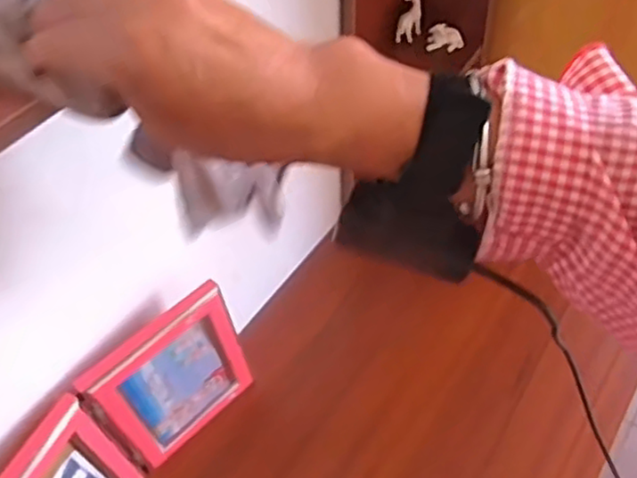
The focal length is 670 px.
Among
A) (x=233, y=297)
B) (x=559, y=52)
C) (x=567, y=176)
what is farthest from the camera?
(x=233, y=297)

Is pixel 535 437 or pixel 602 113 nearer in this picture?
pixel 602 113

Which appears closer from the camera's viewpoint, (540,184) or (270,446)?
(540,184)

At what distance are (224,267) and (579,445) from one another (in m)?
0.433

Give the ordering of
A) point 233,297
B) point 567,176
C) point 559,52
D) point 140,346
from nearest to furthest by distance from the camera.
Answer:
point 567,176 → point 140,346 → point 559,52 → point 233,297

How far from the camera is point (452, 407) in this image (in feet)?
2.418

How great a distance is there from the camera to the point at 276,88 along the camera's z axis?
0.290 meters

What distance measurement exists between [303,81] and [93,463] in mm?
497

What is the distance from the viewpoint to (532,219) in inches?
11.65

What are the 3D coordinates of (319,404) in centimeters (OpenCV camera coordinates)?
(0.5, 18.8, 76.8)

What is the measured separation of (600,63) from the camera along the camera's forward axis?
314 millimetres

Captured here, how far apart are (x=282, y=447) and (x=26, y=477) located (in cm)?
25.8

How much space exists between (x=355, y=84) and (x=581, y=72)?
117 mm

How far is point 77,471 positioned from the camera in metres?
0.646

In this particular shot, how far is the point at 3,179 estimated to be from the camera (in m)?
0.703

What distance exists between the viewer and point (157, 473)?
774 mm

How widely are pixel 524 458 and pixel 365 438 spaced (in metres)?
0.174

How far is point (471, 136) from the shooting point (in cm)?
29.1

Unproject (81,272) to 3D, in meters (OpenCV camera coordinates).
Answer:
(-0.240, 0.036, 0.758)

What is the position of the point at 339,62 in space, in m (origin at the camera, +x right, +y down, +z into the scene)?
(0.011, -0.078, 0.301)

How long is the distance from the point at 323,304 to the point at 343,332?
0.136ft

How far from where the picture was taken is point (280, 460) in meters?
0.747

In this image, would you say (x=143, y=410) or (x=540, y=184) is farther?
(x=143, y=410)
